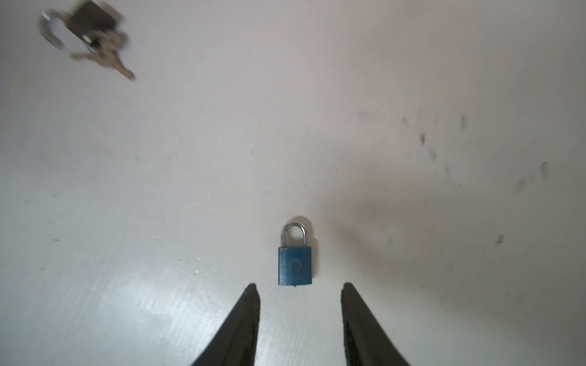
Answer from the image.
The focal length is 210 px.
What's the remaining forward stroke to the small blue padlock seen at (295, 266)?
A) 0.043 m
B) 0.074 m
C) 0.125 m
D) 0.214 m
A
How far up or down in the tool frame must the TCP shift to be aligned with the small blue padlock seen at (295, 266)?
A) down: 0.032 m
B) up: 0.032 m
A
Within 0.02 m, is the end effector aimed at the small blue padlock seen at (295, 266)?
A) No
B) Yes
A
